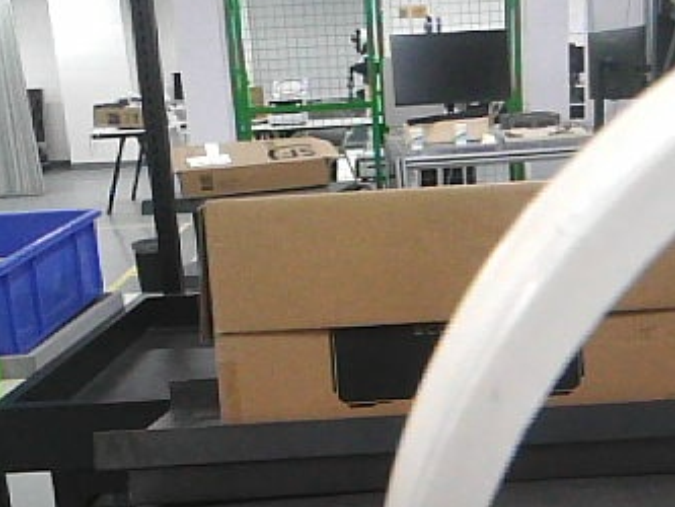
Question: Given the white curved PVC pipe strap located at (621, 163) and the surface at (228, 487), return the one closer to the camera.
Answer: The white curved PVC pipe strap located at (621, 163) sits closer.

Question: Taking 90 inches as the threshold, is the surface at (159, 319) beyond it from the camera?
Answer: No.

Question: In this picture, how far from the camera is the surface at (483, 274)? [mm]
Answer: Depth: 88 millimetres.

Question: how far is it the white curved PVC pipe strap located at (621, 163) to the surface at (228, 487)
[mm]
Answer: 930 millimetres

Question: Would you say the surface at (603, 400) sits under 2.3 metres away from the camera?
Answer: Yes.

